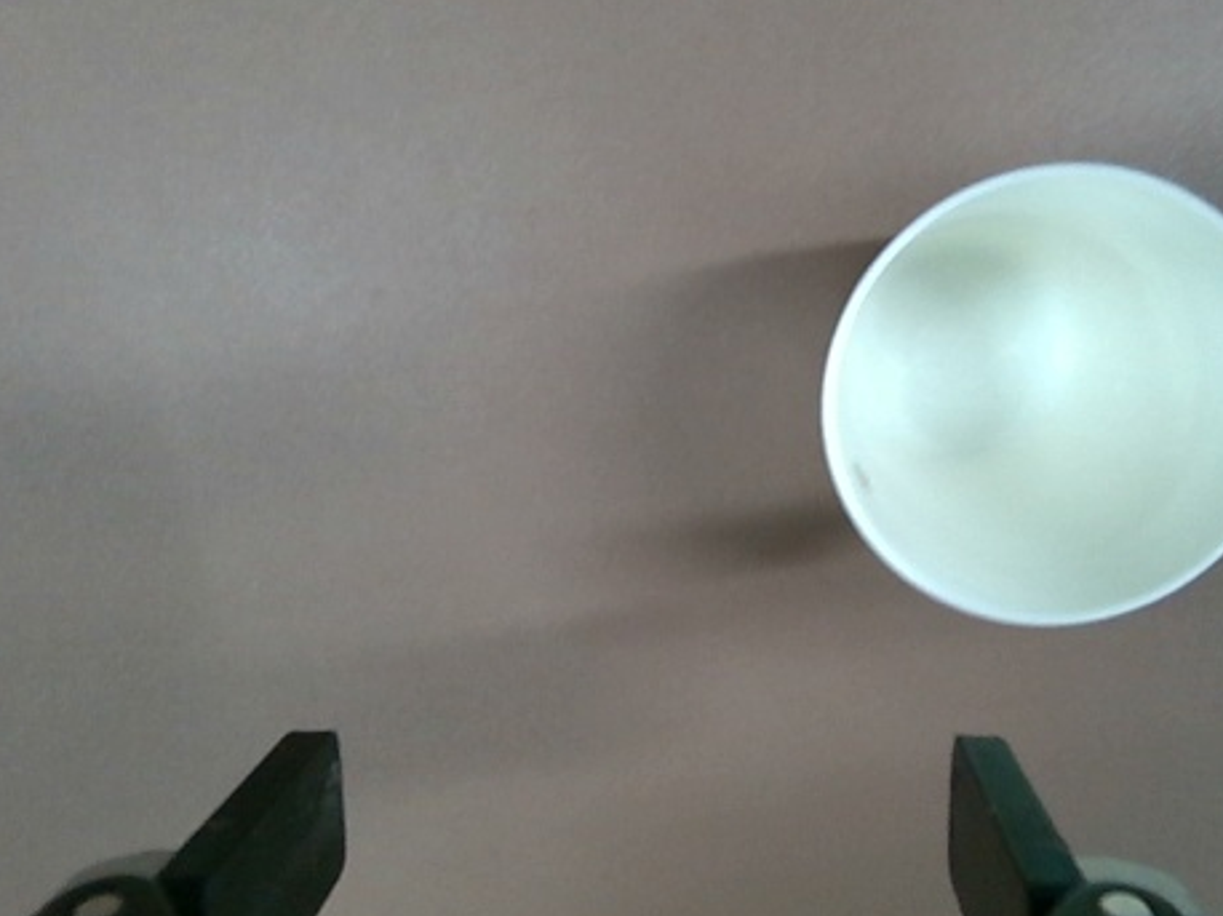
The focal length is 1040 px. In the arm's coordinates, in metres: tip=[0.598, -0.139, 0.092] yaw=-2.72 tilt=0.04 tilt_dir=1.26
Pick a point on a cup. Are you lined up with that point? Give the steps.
Cup: pixel (1061, 388)
Going straight down, the gripper lands at: (681, 601)
Error right in the picture ≈ 0.092 m
Error up in the picture ≈ 0.053 m
Picture right, in the arm's axes = (cos(yaw), sin(yaw)) = (cos(-2.72), sin(-2.72)) = (-0.912, -0.409)
Picture up, in the arm's axes = (-sin(yaw), cos(yaw)) = (0.409, -0.912)
Move = error right × picture right + error up × picture up = 0.092 × (-0.912, -0.409) + 0.053 × (0.409, -0.912) = (-0.062, -0.086) m
New position = tip + move = (0.598, -0.139) + (-0.062, -0.086) = (0.536, -0.225) m
Length of the move = √((-0.062)² + (-0.086)²) = 0.106 m
Lined up (within 0.02 m)? 0.106 ≥ 0.02, so no
